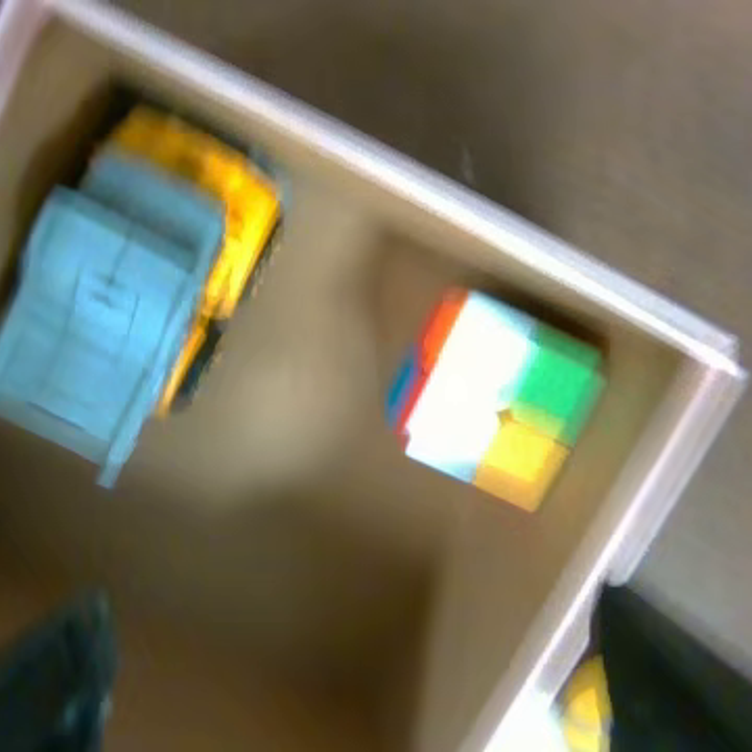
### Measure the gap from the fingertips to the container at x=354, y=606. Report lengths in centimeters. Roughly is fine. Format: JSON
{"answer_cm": 18}

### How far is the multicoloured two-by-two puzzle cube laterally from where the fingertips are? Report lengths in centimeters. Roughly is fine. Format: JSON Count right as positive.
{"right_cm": 5}

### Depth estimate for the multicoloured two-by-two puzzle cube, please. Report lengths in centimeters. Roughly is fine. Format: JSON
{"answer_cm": 20}

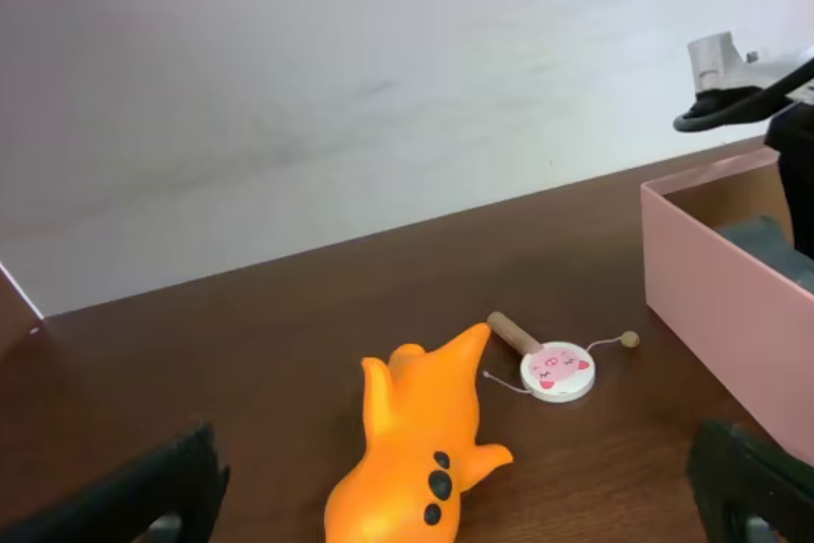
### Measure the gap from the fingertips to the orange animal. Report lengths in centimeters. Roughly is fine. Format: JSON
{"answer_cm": 14}

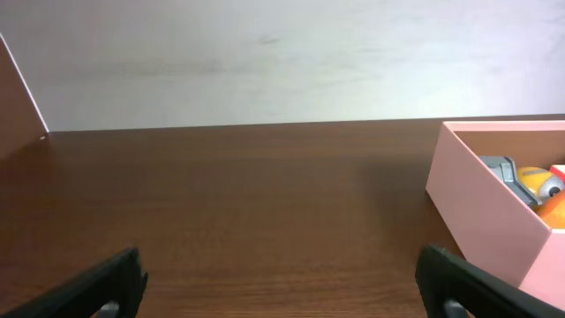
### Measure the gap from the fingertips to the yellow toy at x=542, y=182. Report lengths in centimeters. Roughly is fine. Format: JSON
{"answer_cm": 36}

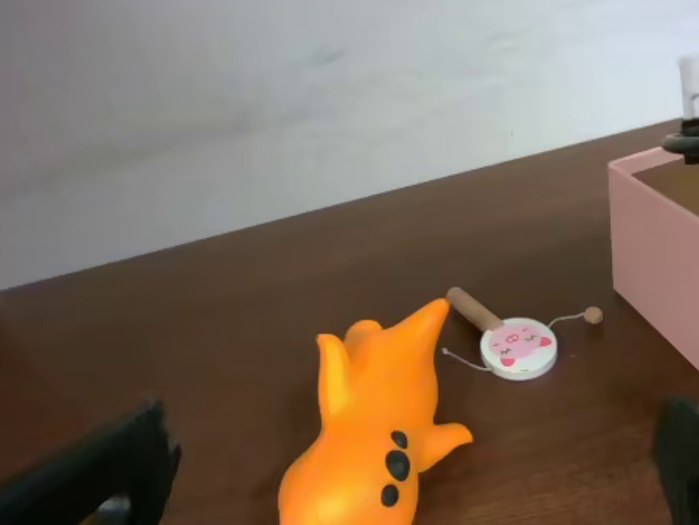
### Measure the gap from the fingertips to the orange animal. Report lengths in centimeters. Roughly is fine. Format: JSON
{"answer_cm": 14}

